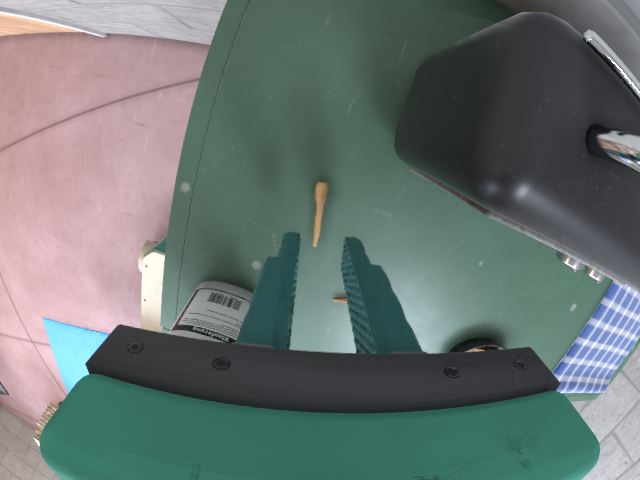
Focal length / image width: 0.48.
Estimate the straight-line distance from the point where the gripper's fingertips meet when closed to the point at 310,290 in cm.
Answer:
7.5

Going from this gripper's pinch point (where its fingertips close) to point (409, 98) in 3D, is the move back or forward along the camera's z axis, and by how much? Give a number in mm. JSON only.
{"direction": "back", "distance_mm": 29}

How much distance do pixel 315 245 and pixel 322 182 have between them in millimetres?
54

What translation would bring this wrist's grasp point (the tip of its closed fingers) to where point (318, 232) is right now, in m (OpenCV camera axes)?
(-0.002, -0.014, 0.038)

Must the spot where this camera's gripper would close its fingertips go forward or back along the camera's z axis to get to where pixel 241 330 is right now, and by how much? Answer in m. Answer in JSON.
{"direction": "back", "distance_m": 0.110}

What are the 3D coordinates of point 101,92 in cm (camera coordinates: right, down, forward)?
(-84.0, -56.7, 87.8)

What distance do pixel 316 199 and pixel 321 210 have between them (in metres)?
0.010

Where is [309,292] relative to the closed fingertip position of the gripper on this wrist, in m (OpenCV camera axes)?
(-0.010, 0.039, 0.065)

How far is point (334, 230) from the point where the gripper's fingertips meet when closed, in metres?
0.047

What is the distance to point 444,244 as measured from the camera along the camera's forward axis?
25.7 cm

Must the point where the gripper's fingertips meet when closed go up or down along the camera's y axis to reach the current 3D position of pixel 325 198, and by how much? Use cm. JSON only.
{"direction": "up", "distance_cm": 3.9}

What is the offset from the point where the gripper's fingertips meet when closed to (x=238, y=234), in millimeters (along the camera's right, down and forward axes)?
(-69, -12, 43)

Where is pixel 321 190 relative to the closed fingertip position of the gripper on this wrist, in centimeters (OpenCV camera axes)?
(0.0, -4.5, 2.0)

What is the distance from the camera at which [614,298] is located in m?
0.287

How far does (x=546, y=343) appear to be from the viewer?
31.2cm

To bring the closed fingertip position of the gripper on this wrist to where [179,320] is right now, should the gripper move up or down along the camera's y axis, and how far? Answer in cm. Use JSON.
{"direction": "down", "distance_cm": 5.2}

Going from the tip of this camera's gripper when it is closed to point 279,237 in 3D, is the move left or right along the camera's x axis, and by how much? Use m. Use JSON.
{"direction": "left", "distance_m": 0.034}

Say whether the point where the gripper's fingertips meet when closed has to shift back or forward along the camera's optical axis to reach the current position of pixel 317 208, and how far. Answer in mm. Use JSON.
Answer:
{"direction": "forward", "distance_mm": 29}

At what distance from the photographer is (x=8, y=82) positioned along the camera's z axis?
79.1cm
